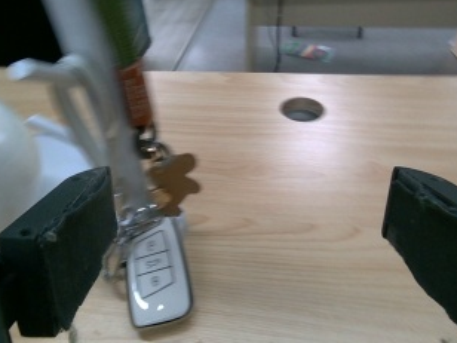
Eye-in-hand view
(1) What is the longest measurement of the white car key fob?
Solution: 5.6 cm
(2) More than 1.9 cm wide: is that true of the white car key fob? Return a boolean.
Solution: true
